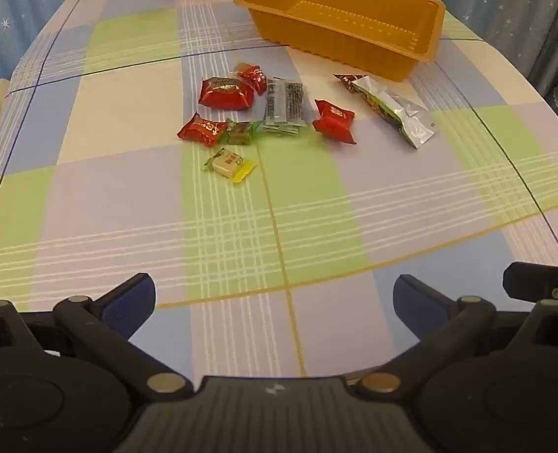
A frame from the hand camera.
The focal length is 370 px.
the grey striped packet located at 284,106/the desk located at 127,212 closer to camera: desk
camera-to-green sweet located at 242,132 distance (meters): 0.361
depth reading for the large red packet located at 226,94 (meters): 0.380
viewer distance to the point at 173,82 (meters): 0.430
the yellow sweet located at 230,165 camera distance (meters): 0.342
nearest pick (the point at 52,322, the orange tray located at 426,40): point at 52,322
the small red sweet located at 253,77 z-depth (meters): 0.411
